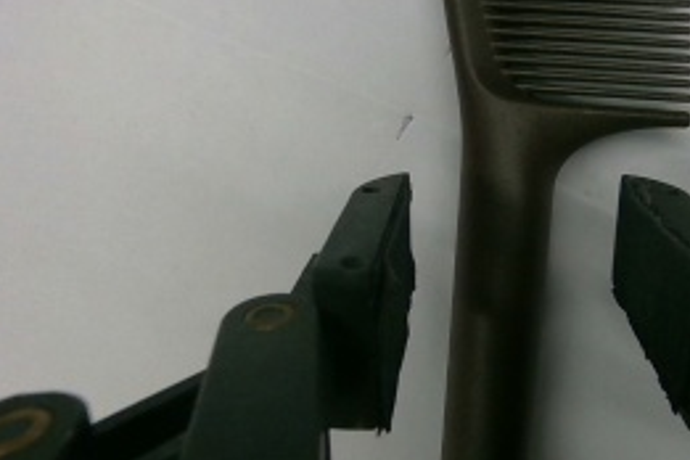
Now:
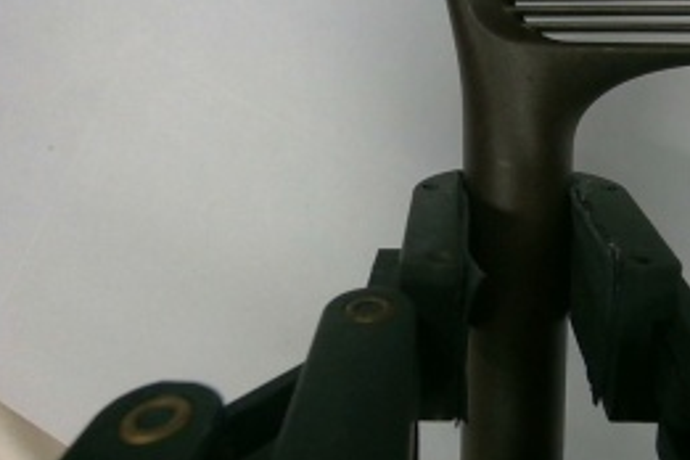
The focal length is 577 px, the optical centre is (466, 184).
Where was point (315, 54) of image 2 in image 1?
out of view
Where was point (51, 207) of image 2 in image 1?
out of view
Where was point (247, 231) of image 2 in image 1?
[111, 144]
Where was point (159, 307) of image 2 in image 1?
[13, 249]
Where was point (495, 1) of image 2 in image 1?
moved
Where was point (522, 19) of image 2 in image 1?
moved
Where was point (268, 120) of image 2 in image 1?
out of view
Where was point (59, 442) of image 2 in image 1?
out of view
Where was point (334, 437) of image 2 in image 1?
on the gripper
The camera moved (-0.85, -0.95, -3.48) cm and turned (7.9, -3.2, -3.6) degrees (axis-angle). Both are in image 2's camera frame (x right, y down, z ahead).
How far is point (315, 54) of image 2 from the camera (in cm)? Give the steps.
Same point in image 1: out of view, so can't triangulate
Depth by eye ≈ 16.8 cm
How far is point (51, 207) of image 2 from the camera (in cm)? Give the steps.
Same point in image 1: out of view, so can't triangulate
Depth by eye ≈ 17.8 cm
